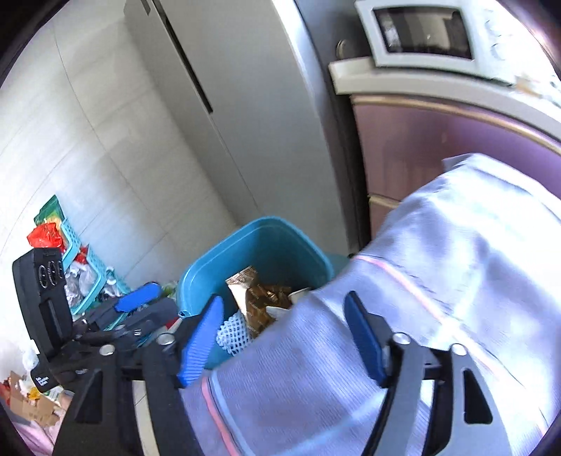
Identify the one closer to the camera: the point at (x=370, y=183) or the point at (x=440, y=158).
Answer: Should be the point at (x=440, y=158).
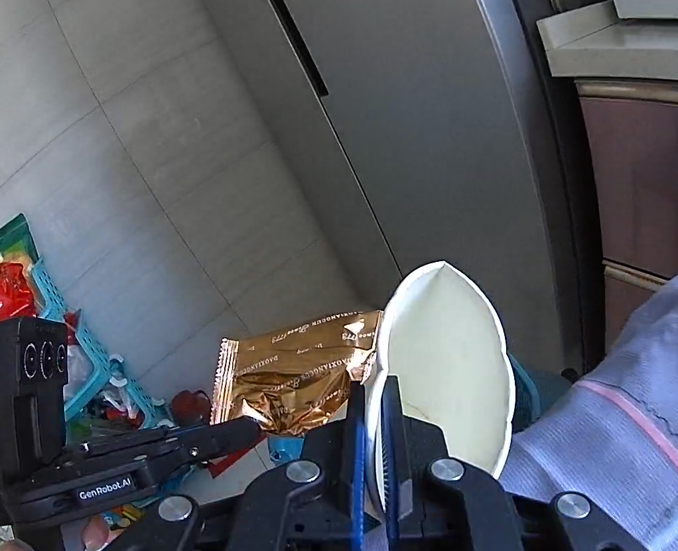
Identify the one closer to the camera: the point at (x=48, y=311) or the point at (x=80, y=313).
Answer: Should be the point at (x=48, y=311).
